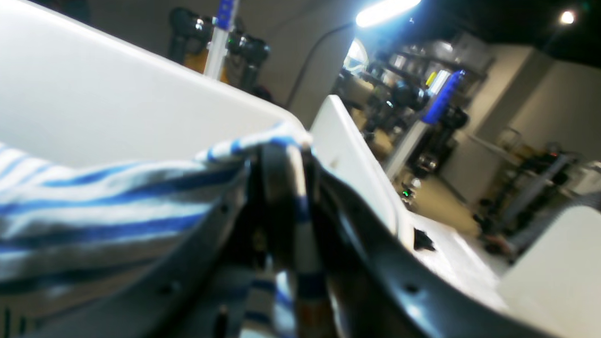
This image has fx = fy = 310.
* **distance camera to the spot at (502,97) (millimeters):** 4685
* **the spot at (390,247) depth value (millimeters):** 69
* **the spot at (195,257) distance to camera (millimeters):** 66
